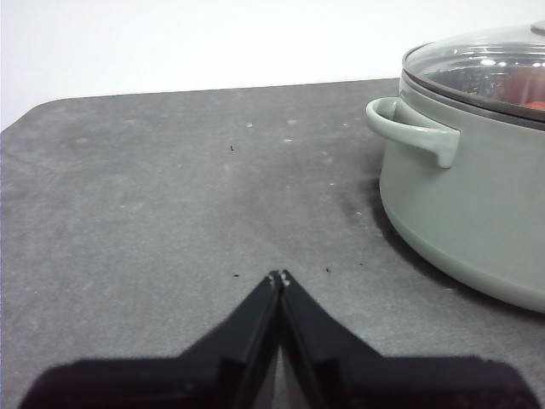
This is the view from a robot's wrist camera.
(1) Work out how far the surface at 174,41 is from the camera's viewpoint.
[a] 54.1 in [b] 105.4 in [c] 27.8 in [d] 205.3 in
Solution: c
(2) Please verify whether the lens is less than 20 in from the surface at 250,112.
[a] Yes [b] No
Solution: b
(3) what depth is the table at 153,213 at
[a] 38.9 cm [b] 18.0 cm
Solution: a
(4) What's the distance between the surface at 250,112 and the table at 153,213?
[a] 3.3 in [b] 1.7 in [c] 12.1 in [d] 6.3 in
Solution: c
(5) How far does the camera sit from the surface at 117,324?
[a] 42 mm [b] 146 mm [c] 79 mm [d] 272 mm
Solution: d
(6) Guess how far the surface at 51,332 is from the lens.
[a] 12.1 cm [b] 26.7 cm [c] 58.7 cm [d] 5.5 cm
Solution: b
